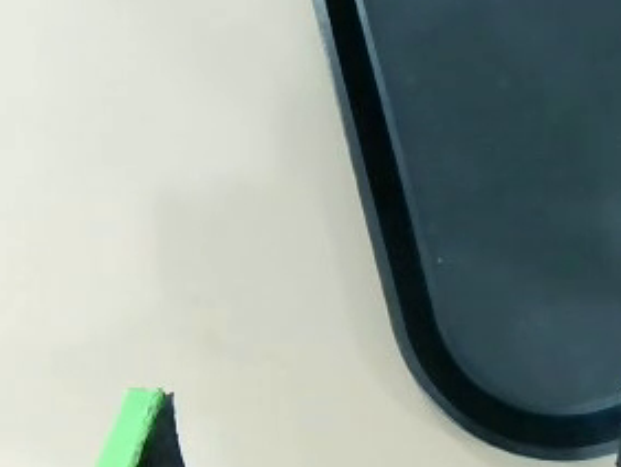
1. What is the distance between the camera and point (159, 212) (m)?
Around 0.302 metres
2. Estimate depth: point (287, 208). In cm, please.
Around 29.2 centimetres
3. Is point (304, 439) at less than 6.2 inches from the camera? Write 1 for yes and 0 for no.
0
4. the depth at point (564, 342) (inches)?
Around 10.3 inches
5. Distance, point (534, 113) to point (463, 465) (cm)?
Around 12.7 centimetres
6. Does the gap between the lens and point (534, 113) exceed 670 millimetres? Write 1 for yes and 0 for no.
0
